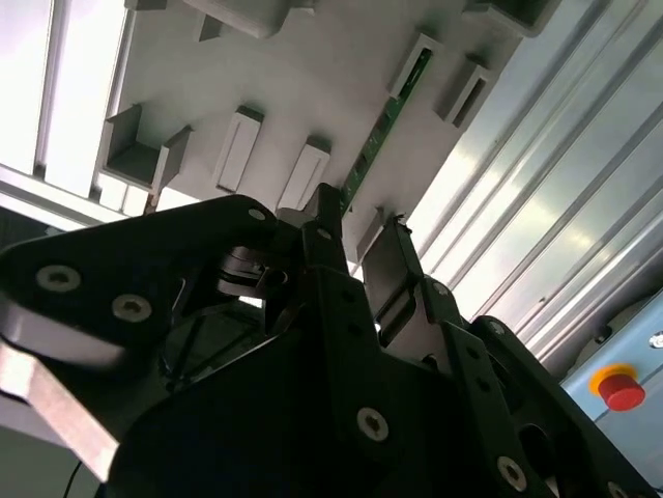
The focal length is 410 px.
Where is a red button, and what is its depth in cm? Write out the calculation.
Pixel: (623, 393)
Opposite edges: (606, 402), (636, 382)
Size in the image = √((636 - 606)² + (402 - 382)²) = 36 px
Physical size ≈ 2.7 cm
Distance = focal length × physical size / size in the image = 410 × 2.7 / 36 = 30.8 cm
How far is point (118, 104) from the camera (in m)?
0.261
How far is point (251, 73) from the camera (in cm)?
24.7
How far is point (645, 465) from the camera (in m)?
0.403
